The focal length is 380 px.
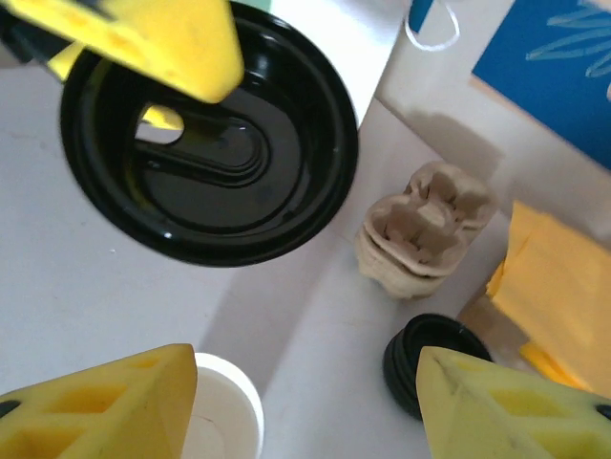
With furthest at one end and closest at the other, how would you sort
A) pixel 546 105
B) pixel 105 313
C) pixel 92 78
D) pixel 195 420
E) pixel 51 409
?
pixel 546 105 → pixel 105 313 → pixel 195 420 → pixel 92 78 → pixel 51 409

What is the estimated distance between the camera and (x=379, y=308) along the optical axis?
424mm

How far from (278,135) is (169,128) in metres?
0.040

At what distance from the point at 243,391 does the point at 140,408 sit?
0.611ft

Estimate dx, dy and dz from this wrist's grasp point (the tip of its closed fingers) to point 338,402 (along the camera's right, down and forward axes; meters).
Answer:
(0.031, 0.127, 0.253)

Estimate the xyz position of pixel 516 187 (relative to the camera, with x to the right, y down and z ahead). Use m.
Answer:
(0.342, -0.067, 0.599)

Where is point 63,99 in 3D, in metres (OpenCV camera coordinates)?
(-0.068, -0.037, 0.105)

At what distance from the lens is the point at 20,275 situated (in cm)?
35.0

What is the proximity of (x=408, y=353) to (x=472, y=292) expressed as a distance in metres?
0.182

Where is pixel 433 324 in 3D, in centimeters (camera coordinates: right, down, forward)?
(12.5, 9.1, 36.0)

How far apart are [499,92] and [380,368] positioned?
0.461 m

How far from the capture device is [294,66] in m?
0.130

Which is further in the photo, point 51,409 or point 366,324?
point 366,324

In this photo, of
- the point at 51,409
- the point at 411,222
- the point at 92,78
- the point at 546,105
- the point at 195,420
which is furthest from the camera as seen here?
the point at 546,105

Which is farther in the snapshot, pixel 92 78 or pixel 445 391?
pixel 92 78

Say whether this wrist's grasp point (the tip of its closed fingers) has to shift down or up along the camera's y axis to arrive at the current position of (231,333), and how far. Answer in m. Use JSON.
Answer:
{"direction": "down", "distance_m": 0.067}

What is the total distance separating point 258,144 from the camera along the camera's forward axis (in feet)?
0.439

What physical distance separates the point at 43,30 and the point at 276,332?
30.8cm

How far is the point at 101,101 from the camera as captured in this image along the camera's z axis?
0.359 ft

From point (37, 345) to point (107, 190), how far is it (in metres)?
0.296

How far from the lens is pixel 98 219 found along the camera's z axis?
41.0 cm

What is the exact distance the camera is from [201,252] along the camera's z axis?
10.6 cm

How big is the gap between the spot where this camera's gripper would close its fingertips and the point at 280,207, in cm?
5.4

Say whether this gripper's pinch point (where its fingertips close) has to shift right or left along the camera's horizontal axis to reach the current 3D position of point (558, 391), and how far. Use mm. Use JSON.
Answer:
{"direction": "right", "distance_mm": 46}

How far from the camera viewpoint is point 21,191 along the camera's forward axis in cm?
40.8

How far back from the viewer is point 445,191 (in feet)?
1.674

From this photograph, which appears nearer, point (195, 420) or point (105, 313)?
point (195, 420)
